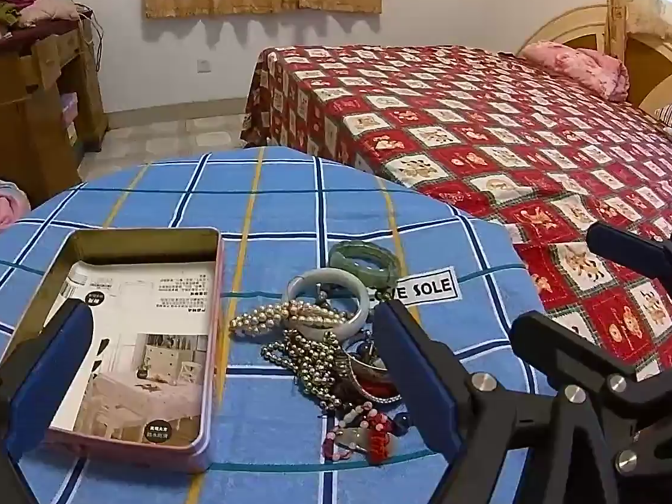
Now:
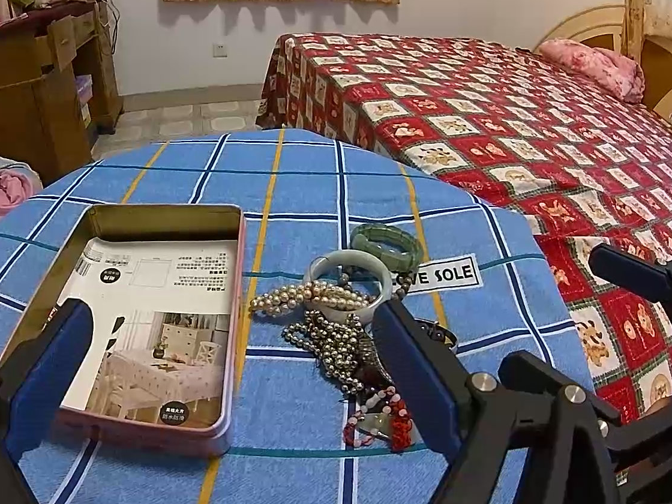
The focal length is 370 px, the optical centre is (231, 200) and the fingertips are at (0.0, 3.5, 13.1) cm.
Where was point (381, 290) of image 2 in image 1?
[359, 306]
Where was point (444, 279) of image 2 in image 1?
[423, 293]
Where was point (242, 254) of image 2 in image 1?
[220, 275]
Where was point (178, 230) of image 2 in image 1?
[159, 252]
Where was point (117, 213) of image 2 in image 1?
[100, 237]
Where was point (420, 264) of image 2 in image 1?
[398, 279]
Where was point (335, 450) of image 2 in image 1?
[315, 465]
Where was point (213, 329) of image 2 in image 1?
[195, 349]
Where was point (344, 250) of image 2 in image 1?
[322, 268]
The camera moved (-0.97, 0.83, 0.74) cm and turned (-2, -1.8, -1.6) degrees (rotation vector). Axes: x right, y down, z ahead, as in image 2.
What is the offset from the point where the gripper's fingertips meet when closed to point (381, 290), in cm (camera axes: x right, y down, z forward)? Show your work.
Match in image 1: (359, 306)
Lens distortion: too large to triangulate
Depth ≈ 26.7 cm
Right of the camera ≈ 11.7 cm
Down from the camera ≈ 7.0 cm
Offset = (right, down, depth) − fingertips = (11.7, 7.0, 26.7) − (0.0, 3.5, 13.1) = (11.7, 3.5, 13.6) cm
Between the fingers? no
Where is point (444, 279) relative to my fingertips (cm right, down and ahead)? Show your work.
Match in image 1: (423, 293)
Lens distortion: too large to triangulate
Depth ≈ 28.0 cm
Right of the camera ≈ 18.7 cm
Down from the camera ≈ 6.9 cm
Offset = (right, down, depth) − fingertips = (18.7, 6.9, 28.0) − (0.0, 3.5, 13.1) = (18.7, 3.4, 14.9) cm
Between the fingers? no
